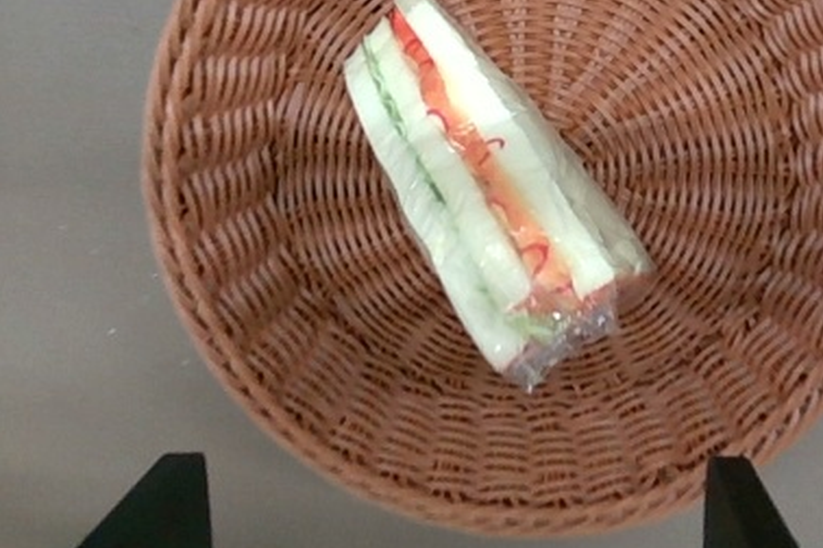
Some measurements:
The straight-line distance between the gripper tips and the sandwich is 11.8 cm.
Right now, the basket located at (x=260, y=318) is 20.9 cm from the gripper tips.
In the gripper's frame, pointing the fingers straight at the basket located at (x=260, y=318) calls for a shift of 9.7 cm to the left and 2.8 cm down.
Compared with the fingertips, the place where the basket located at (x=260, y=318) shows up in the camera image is higher.
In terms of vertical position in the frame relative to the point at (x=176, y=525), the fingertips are further up.
